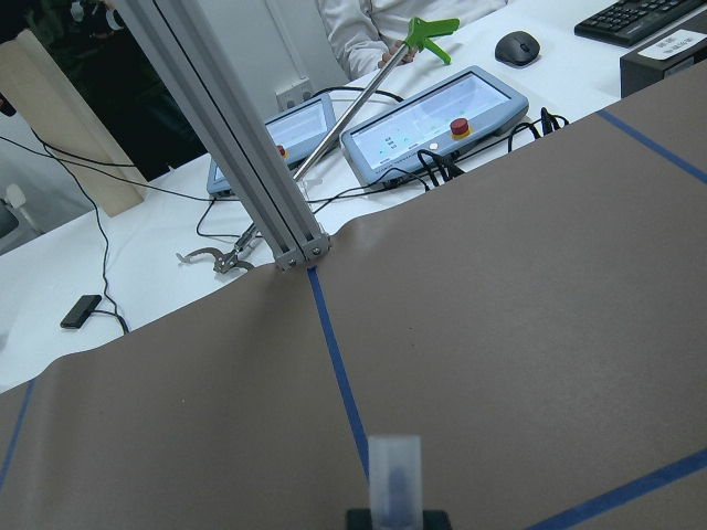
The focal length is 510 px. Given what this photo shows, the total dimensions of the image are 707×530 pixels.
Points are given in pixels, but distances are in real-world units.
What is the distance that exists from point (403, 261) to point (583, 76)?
57.4 cm

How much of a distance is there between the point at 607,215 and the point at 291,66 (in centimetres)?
212.4

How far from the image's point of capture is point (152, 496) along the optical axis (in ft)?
1.52

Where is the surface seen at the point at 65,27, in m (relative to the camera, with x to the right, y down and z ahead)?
(-0.713, -0.585, 1.256)

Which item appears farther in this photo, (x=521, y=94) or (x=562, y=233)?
(x=521, y=94)

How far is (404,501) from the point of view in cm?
14.9

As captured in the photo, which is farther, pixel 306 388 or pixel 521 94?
pixel 521 94

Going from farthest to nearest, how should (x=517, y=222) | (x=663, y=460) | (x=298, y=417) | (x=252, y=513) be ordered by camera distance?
(x=517, y=222), (x=298, y=417), (x=252, y=513), (x=663, y=460)

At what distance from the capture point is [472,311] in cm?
48.0

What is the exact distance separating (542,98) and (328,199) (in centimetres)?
41.3

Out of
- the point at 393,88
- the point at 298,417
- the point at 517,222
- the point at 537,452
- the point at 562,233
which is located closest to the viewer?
the point at 537,452

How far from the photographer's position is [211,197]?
1080mm

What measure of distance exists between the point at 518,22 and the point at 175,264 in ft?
2.96

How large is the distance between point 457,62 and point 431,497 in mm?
965

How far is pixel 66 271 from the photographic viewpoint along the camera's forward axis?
1081 millimetres

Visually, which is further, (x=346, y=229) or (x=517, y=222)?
(x=346, y=229)

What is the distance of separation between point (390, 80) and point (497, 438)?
3.125 ft

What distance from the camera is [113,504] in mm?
474

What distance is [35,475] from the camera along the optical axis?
0.54 m

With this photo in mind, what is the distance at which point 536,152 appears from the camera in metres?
0.61

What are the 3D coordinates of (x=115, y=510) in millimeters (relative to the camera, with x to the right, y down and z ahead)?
(-219, 228, 468)

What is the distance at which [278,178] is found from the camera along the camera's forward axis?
0.55m

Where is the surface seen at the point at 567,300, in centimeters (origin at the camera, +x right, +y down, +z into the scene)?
(18.9, 3.3, 45.1)
